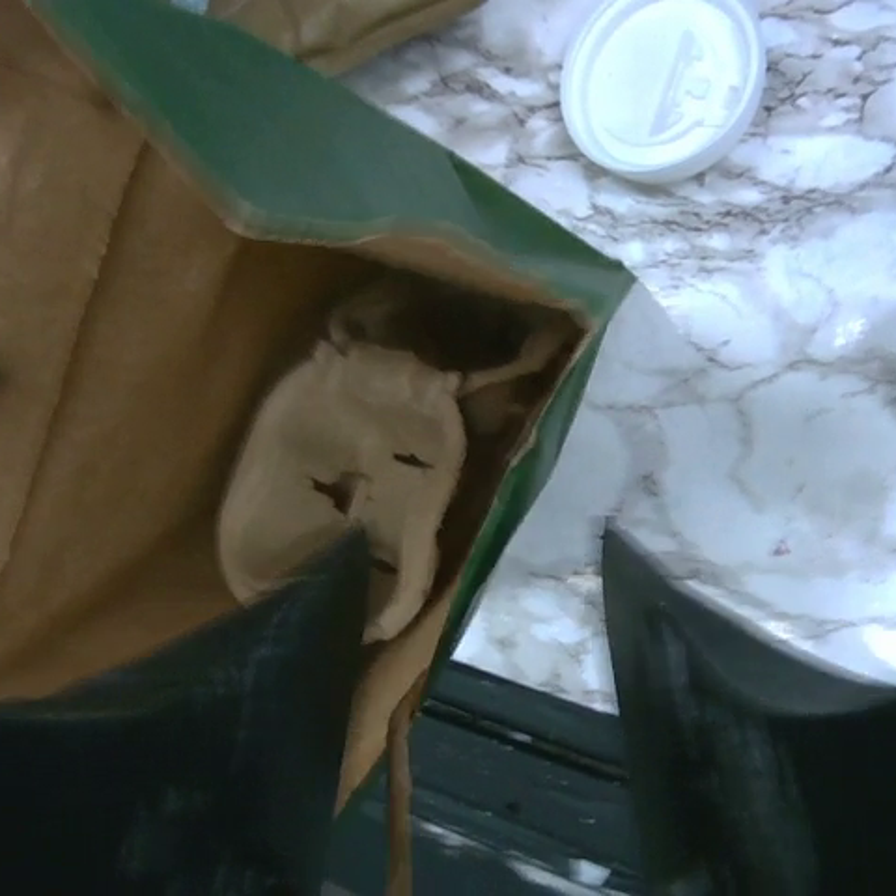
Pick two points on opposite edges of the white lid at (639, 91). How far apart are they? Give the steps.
Real size ≈ 9.1 cm
Edges: (562, 91), (760, 91)
Apparent size = 760 - 562 = 198 px
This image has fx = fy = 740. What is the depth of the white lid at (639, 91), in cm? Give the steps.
Depth = focal length × real size / apparent size = 740 × 9.1 / 198 = 34.0 cm
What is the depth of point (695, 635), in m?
0.09
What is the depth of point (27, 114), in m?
0.13
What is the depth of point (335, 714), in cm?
12.0
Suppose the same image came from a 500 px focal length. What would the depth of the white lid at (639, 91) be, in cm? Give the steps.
Depth = focal length × real size / apparent size = 500 × 9.1 / 198 = 23.0 cm
